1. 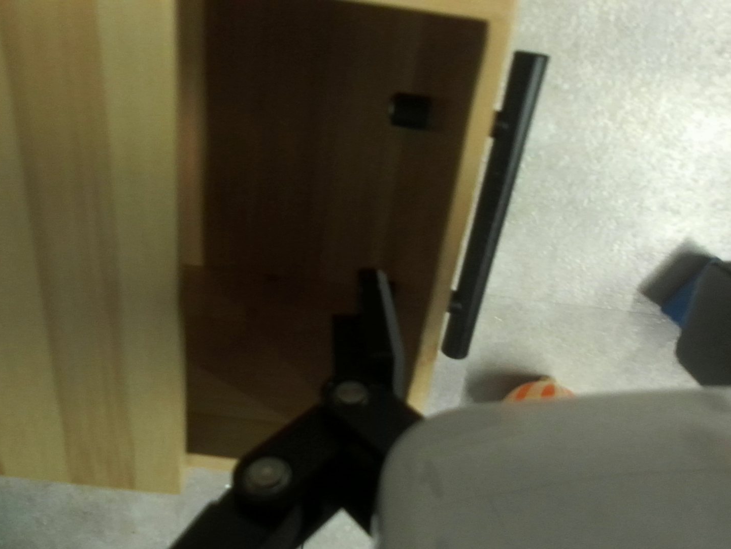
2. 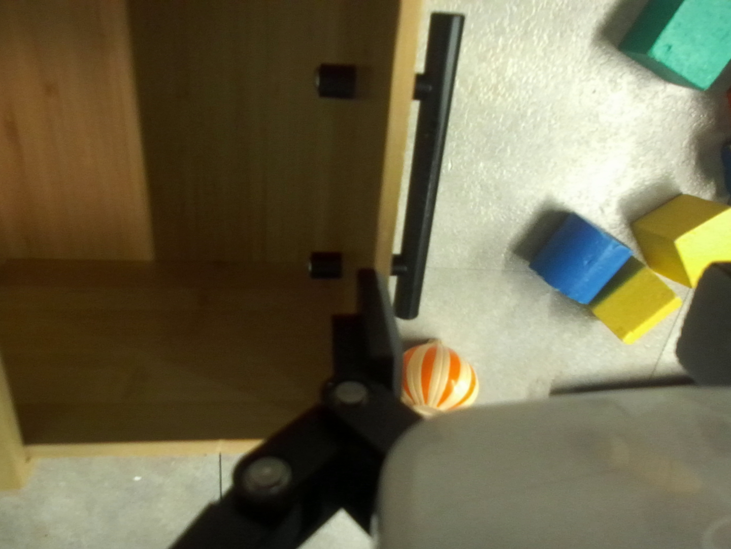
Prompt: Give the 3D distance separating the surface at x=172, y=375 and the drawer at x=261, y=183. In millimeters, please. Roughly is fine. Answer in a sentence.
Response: The distance is about 112 millimetres.

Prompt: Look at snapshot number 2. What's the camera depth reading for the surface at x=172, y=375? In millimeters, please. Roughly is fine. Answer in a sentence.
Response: It's roughly 210 millimetres from the lens.

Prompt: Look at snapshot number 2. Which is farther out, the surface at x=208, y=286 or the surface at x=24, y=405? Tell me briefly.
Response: Probably the surface at x=208, y=286.

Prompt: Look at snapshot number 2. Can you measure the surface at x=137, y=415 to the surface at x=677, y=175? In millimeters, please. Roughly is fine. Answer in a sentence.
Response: It's about 316 millimetres.

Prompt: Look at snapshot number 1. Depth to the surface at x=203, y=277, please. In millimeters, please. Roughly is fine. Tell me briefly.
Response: Estimated at 291 millimetres.

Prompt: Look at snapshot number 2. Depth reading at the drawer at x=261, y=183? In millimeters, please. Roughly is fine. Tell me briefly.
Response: Approximately 278 millimetres.

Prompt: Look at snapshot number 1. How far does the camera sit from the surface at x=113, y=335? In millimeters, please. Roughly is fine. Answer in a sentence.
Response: It's 153 millimetres away.

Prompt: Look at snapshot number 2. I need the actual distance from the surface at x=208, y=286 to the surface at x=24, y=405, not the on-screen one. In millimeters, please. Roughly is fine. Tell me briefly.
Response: approx 102 millimetres

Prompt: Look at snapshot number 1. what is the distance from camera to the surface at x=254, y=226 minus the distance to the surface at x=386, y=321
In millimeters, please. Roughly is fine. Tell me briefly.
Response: Around 170 millimetres, I think.

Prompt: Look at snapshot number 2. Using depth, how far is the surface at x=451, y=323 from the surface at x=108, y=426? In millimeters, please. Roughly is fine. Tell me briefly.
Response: 229 millimetres

